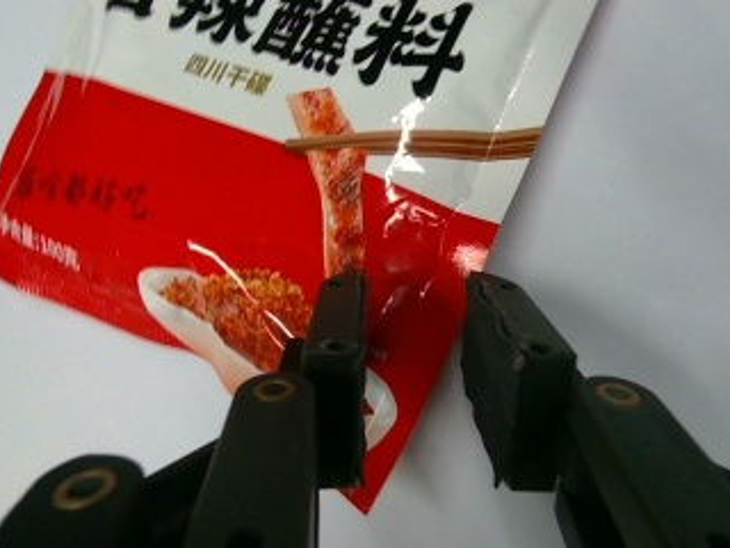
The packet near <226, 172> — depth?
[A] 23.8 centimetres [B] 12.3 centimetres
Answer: [B]
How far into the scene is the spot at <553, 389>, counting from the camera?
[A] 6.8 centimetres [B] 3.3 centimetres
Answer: [A]
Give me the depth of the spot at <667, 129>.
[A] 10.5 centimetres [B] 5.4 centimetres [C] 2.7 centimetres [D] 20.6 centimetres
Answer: [A]
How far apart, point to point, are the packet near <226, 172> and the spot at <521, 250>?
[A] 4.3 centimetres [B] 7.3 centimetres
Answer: [B]
